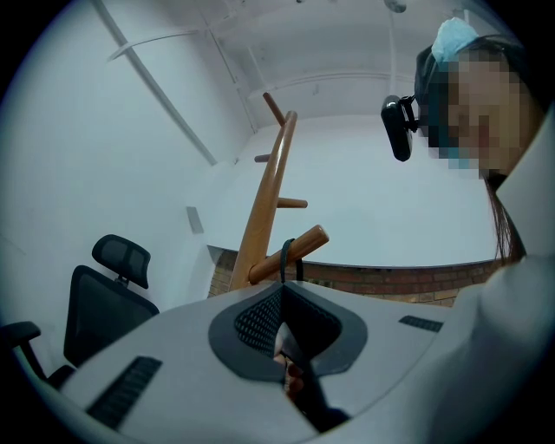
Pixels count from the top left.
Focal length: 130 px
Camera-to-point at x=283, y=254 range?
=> 116 mm
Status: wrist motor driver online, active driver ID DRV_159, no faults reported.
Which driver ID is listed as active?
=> The active driver ID is DRV_159.
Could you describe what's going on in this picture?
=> A wide fisheye view looks up across a pale surface in a white-walled room, with a wooden stand with pegs rising in the middle. A black office chair sits on the left, and a person with a blurred face and a head-mounted device leans in on the right. Some brickwork shows along the lower part of the back wall.
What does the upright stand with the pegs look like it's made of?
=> Brown wood
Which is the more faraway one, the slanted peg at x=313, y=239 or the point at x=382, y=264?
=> The point at x=382, y=264
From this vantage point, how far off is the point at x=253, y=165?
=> 1182 mm
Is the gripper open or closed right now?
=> I can't tell for sure, because the gripper's jaws aren't clearly visible in this view.
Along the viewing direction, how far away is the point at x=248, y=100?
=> 1283 mm
